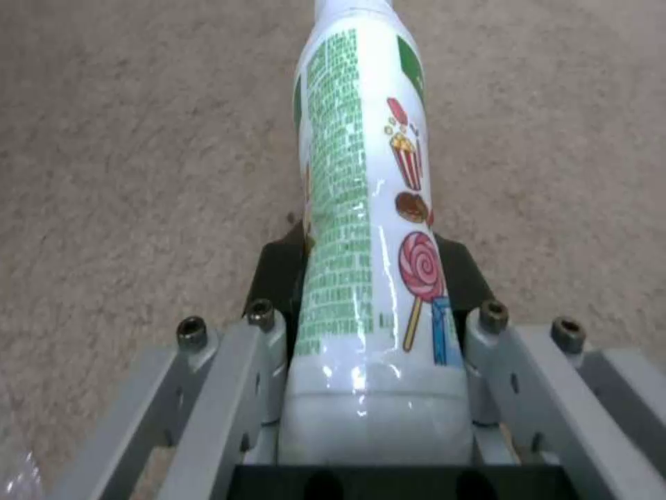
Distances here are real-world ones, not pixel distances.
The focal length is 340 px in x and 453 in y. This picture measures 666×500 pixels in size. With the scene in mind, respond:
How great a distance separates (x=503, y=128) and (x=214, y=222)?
0.486ft

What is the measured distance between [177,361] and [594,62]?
0.254m

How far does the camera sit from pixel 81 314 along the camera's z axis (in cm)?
12.8

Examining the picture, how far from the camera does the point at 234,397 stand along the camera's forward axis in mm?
65

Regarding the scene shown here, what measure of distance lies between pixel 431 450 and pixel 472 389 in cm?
1.9

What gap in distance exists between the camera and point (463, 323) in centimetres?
9.3

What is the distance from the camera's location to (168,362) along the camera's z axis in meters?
0.076

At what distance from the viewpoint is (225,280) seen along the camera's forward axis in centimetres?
13.1

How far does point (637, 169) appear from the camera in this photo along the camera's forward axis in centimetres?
17.3

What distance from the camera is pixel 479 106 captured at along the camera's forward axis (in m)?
0.180

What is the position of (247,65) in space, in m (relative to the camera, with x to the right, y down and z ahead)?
(-0.044, -0.070, 0.171)

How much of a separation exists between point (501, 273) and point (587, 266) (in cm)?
4.4

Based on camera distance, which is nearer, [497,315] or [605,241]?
[497,315]

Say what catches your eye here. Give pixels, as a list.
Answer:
- bottle (361, 174)

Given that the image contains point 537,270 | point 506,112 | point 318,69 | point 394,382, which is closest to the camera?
point 394,382

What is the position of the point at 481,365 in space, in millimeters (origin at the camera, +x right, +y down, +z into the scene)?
(37, 22, 85)

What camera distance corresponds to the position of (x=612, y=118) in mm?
187

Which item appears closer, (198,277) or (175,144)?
(198,277)
